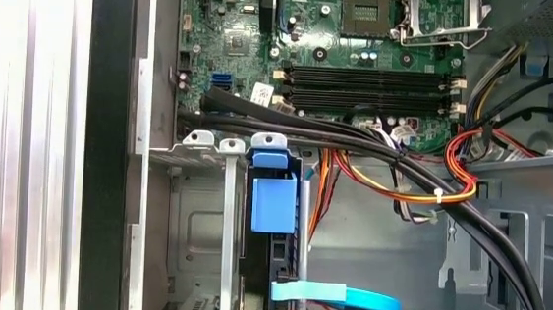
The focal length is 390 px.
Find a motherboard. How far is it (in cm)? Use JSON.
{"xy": [289, 24], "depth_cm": 32.6}
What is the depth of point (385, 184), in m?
0.35
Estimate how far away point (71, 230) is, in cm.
34.0
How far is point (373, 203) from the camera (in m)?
0.35
